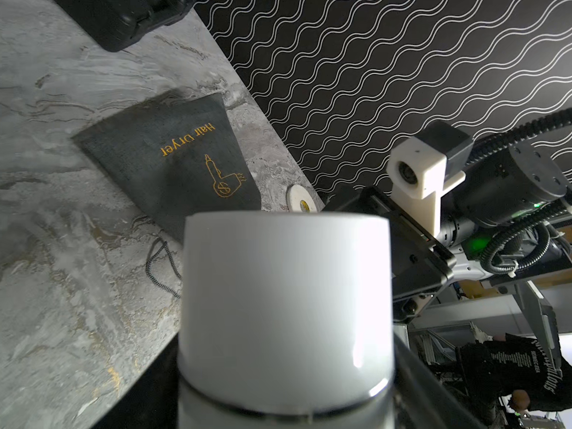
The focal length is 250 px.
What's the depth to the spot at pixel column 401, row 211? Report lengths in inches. 7.8 in
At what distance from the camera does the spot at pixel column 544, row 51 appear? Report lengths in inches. 17.8 in
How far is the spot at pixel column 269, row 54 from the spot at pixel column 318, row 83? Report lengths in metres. 0.142 m
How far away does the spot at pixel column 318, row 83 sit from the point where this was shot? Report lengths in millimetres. 611 mm
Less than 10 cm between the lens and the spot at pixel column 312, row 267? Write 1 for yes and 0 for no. 1
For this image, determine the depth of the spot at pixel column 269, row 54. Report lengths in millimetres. 610 mm
